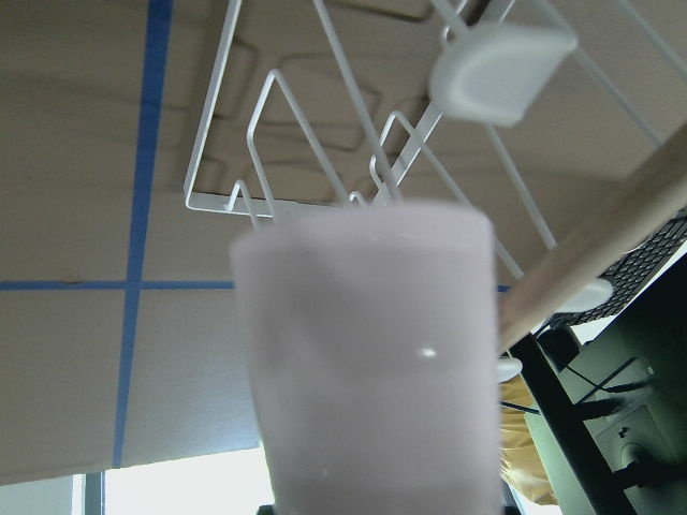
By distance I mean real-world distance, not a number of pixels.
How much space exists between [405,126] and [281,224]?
22.0 centimetres

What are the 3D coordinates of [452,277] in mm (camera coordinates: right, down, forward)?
(21, 4, 97)

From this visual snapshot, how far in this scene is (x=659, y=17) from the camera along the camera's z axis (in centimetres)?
29.3

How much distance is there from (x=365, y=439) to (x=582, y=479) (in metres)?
0.589

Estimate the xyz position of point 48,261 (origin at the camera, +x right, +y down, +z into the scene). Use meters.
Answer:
(-0.189, 0.003, 0.316)

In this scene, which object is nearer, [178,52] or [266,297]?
[266,297]

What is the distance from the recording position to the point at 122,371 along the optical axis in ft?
1.475

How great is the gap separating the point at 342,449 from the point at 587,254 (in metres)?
0.082

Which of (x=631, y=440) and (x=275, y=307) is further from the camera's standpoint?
(x=631, y=440)

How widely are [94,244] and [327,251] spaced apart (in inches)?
10.77

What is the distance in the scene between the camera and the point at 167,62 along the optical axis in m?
0.235

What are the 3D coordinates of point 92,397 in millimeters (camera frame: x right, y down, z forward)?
(-240, 135, 472)

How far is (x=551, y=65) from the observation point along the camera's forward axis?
0.091 m

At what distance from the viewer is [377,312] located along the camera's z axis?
0.089 m

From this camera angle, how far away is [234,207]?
31.6 cm

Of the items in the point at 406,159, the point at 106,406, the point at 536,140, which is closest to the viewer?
the point at 406,159

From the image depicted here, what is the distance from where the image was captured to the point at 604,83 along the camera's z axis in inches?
12.65

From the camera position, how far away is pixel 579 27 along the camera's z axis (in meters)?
0.283

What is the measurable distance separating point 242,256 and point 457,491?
2.52 inches

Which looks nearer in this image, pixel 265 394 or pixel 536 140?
pixel 265 394

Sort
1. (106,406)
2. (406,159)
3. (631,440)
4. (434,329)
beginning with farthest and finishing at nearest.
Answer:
(631,440) > (106,406) > (406,159) > (434,329)

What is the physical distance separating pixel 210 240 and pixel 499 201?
0.225 meters

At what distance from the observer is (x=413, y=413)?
8.7 centimetres
